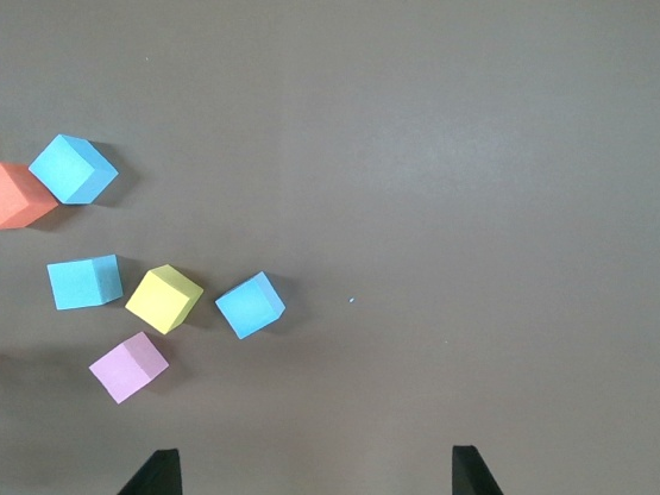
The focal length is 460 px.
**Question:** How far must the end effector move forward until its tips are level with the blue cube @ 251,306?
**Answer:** 17 inches.

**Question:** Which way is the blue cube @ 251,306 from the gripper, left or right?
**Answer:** Left.

